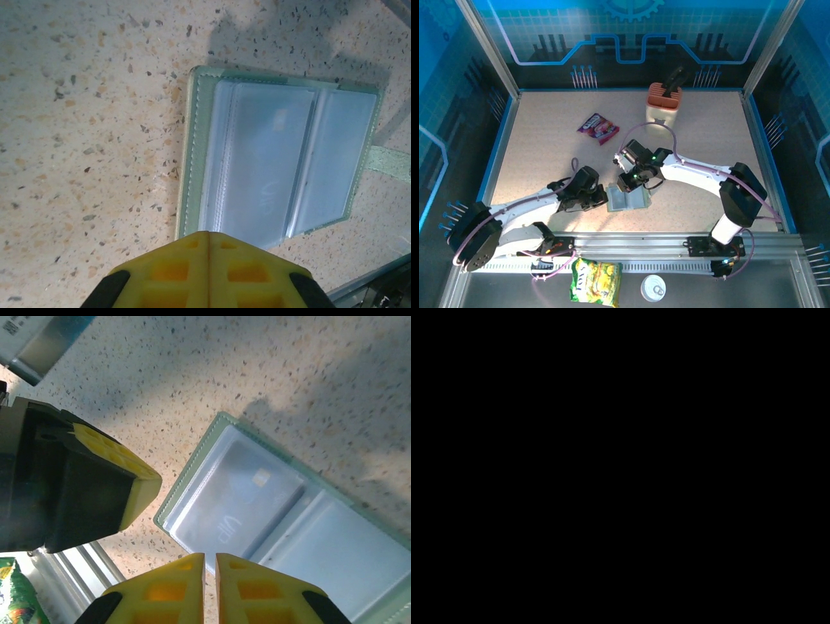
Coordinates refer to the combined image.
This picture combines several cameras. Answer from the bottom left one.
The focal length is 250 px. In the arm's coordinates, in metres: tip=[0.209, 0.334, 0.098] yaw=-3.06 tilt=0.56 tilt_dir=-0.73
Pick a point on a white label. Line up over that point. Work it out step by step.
White label: at (25, 329)
Going straight down, the gripper lands at: (257, 518)
Offset right in the picture ≈ -0.055 m
Offset up in the picture ≈ 0.085 m
Picture right, in the arm's axes = (cos(yaw), sin(yaw)) = (cos(-3.06), sin(-3.06)) = (-0.997, -0.082)
Picture up, in the arm's axes = (-sin(yaw), cos(yaw)) = (0.082, -0.997)
Move = offset right × picture right + offset up × picture up = -0.055 × (-0.997, -0.082) + 0.085 × (0.082, -0.997) = (0.062, -0.080) m
New position = tip + move = (0.209, 0.334) + (0.062, -0.080) = (0.271, 0.254) m
Distance to move = √(0.062² + (-0.080)²) = 0.101 m
Lined up before the move (within 0.02 m)? 0.101 ≥ 0.02, so no
